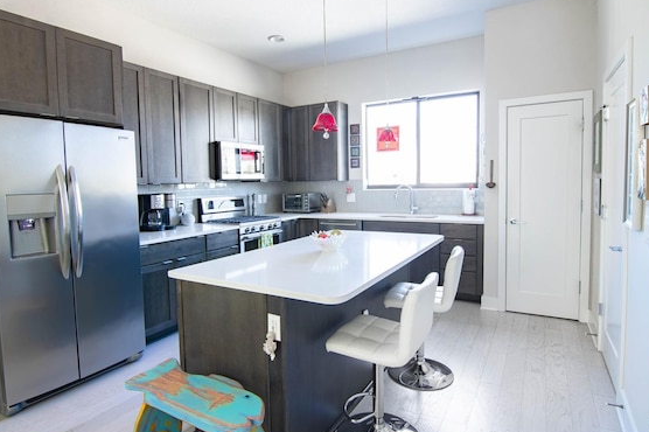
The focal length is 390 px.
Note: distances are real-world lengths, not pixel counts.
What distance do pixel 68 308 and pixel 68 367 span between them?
0.38 metres

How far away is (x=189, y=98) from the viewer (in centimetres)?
388

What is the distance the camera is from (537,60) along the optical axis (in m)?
3.66

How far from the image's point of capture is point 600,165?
307 cm

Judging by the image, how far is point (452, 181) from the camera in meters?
4.85

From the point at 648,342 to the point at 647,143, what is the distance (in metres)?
0.86

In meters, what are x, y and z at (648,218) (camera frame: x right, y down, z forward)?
(1.41, 0.01, 1.74)

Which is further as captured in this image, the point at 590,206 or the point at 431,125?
the point at 431,125

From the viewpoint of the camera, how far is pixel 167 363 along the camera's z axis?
189 cm

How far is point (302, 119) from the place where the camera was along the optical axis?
209 inches

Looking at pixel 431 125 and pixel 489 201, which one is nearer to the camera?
pixel 489 201

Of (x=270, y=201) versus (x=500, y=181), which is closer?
(x=500, y=181)

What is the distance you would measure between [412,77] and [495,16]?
48.2 inches

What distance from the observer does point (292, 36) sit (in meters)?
4.28

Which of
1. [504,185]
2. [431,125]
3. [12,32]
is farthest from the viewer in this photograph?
[431,125]

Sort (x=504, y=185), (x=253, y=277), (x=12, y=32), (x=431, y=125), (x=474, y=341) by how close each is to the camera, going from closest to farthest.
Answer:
(x=253, y=277), (x=12, y=32), (x=474, y=341), (x=504, y=185), (x=431, y=125)

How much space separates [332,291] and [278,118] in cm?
404

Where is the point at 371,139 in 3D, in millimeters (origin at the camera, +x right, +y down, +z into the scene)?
(644, -1055, 5323)

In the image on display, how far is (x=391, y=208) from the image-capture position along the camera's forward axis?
5.13 meters

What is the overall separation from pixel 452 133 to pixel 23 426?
187 inches

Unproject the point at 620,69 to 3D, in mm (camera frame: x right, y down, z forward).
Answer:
(1814, -902, 2421)

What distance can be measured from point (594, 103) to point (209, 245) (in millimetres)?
3660

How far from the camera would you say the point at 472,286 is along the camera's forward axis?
4186 millimetres
